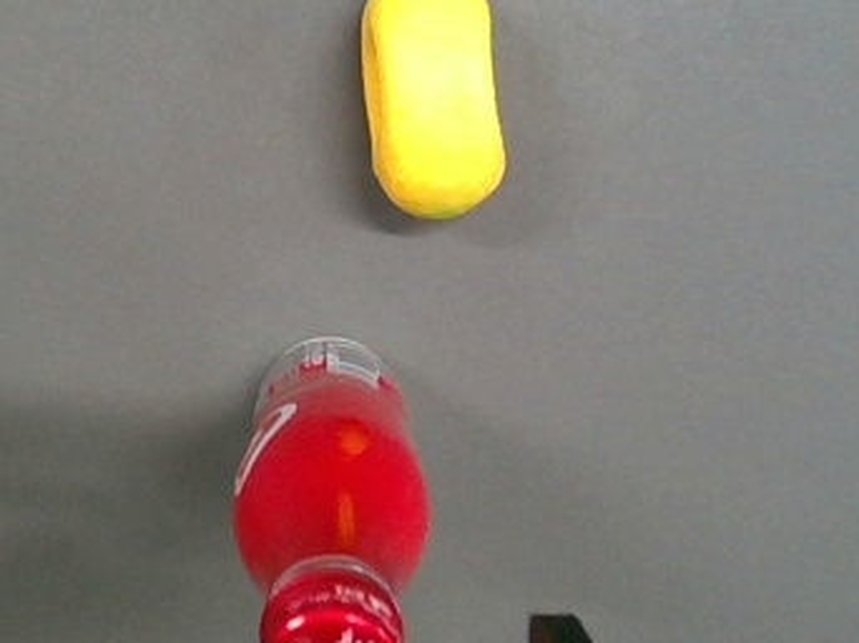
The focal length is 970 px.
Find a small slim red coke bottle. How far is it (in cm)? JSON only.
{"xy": [327, 475], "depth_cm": 24.3}
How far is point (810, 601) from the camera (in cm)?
38.2
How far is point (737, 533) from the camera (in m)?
0.377
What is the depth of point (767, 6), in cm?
34.5
